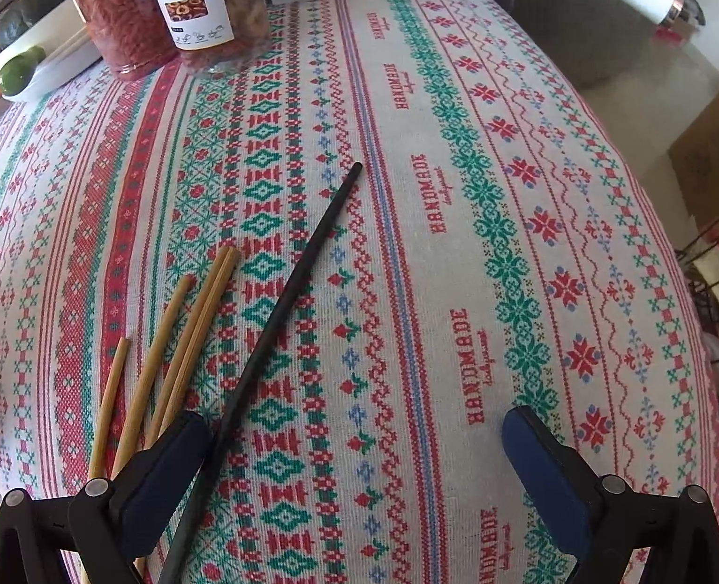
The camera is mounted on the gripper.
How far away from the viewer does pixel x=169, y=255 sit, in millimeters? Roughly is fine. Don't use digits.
one hundred twenty-seven millimetres
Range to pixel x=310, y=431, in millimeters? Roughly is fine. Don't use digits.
one hundred seven millimetres
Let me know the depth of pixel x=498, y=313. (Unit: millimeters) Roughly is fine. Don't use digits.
one hundred twenty millimetres
